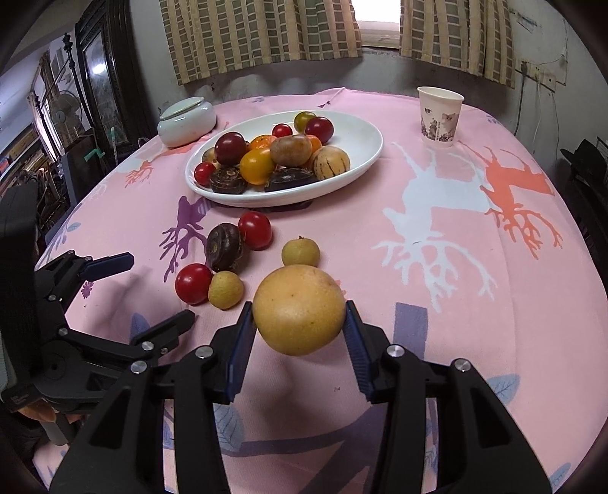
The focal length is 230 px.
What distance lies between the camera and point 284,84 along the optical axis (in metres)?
0.873

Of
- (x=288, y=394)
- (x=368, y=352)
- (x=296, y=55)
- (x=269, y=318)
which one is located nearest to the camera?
(x=368, y=352)

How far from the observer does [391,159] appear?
26.6 centimetres

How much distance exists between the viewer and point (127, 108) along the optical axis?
2.959ft

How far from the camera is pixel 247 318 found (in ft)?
0.337

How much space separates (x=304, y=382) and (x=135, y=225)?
283 millimetres

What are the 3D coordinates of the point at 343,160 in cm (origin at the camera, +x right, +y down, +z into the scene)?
(4.2, -8.6, 21.7)

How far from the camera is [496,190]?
0.643 ft

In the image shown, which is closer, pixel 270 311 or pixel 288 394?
pixel 270 311

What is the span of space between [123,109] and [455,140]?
1579 millimetres

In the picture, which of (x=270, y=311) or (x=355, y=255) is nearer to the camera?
(x=270, y=311)

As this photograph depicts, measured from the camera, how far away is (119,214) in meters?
0.283

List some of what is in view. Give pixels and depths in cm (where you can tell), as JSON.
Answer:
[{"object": "white plate", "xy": [361, 159]}, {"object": "big yellow fruit", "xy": [299, 310], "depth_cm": 9.6}]

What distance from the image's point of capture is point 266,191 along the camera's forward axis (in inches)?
8.64

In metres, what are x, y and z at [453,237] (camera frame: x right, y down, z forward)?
(0.133, -0.009, 0.172)

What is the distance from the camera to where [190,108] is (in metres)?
0.380

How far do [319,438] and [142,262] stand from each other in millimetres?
235

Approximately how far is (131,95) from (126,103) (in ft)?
0.182
